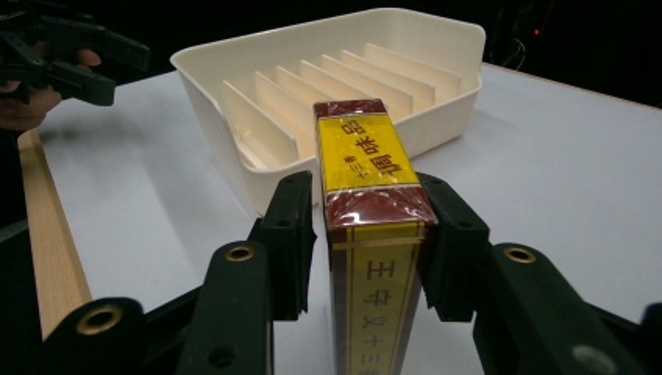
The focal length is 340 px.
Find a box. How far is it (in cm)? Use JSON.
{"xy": [380, 219], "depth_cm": 7.3}
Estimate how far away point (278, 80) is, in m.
0.32
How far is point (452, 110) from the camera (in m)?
0.28
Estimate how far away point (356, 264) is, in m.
0.08
